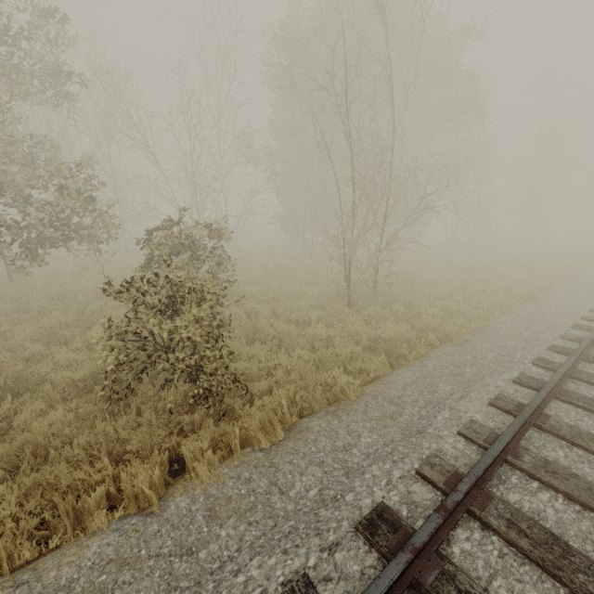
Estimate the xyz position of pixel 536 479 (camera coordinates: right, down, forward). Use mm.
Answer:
(2625, 1996, 3250)

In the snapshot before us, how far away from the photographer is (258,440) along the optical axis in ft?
13.3

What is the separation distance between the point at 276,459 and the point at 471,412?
289cm

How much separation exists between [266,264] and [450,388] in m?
11.9

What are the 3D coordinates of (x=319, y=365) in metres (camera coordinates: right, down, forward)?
(0.48, 1.45, 6.30)

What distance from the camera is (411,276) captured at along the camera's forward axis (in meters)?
14.5

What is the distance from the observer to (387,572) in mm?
2234

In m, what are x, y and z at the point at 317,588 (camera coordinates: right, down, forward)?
(0.16, 2.28, 2.32)

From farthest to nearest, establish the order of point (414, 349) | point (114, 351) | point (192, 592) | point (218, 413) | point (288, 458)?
point (414, 349), point (218, 413), point (114, 351), point (288, 458), point (192, 592)

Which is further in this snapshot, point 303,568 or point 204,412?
point 204,412

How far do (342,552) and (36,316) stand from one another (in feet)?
35.2

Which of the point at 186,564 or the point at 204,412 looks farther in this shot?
the point at 204,412

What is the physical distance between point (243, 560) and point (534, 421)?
4.02 m

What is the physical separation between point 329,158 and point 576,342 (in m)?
8.60

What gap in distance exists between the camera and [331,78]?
7598 mm

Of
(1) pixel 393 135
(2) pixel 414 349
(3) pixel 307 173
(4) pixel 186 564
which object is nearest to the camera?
(4) pixel 186 564

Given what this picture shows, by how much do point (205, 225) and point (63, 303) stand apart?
16.5ft

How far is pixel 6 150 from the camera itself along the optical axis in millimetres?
8766

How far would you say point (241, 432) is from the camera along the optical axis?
4488 millimetres

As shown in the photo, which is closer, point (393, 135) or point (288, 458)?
point (288, 458)

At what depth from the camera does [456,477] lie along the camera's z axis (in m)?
3.21

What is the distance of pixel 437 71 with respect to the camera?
1731 centimetres

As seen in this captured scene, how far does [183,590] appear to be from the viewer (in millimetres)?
2428
